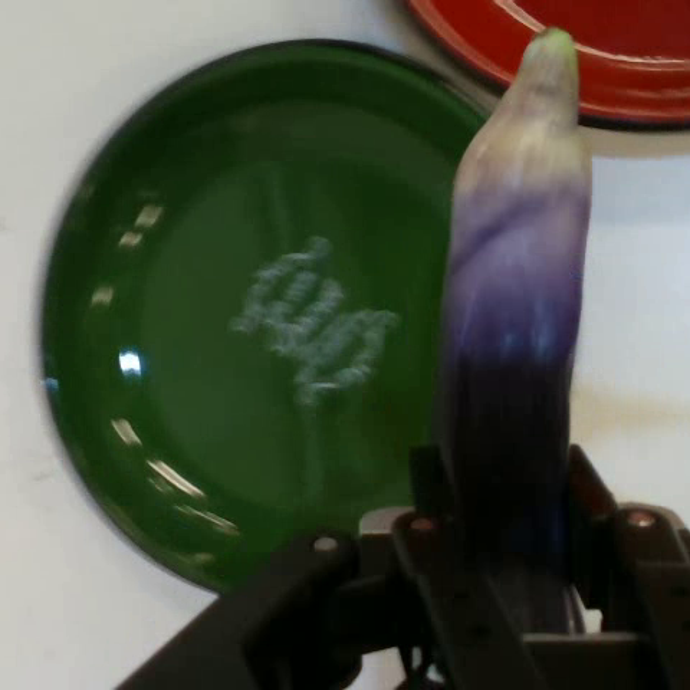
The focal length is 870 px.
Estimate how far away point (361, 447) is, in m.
0.37
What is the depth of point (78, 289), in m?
0.38
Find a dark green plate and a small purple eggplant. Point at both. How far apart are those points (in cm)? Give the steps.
Dark green plate: pixel (190, 332), depth ≈ 38.5 cm
Small purple eggplant: pixel (515, 332), depth ≈ 15.5 cm
Gap in the image plane ≈ 9.8 cm
Depth gap = 38.5 - 15.5 = 23.0 cm
Distance = sqrt(gap in the image plane^2 + depth gap^2) = sqrt(9.8^2 + 23.0^2) = 25.0 cm
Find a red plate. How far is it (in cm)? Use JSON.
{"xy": [641, 81], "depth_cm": 32.9}
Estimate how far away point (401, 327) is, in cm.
36.0
